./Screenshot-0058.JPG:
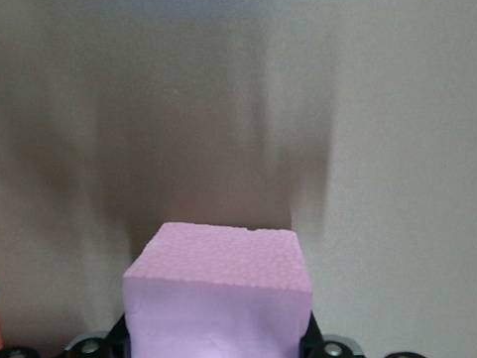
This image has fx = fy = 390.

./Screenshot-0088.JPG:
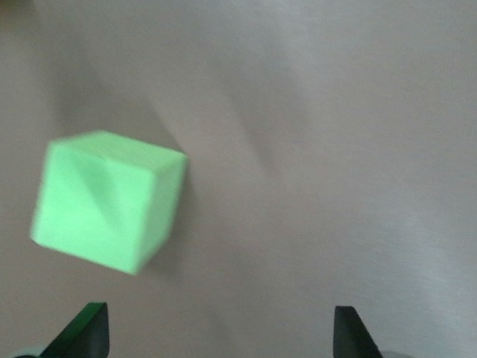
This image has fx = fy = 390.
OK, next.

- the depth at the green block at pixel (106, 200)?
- 20.4 cm
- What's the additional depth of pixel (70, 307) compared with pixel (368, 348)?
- 17.8 cm
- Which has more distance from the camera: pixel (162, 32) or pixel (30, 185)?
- pixel (30, 185)
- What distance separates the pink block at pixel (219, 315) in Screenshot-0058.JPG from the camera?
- 12.3 cm
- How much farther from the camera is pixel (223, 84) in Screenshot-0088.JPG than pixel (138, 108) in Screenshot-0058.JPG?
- 8.1 cm
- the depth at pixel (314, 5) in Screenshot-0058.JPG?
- 15.4 cm
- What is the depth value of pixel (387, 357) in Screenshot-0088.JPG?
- 26.4 cm
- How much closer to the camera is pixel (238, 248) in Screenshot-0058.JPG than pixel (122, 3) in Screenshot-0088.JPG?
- 9.0 cm
